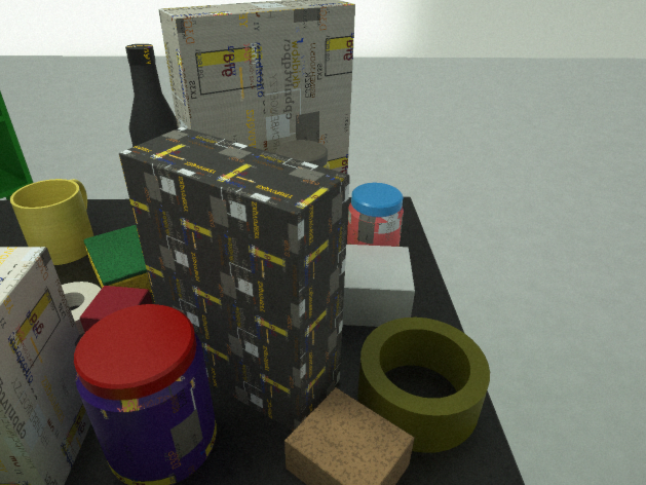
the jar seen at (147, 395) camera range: 307 mm.
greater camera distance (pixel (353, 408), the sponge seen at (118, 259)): The sponge seen at (118, 259).
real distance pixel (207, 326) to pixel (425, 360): 206 mm.
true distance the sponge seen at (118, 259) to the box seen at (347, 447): 337 mm.
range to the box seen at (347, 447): 352 mm.
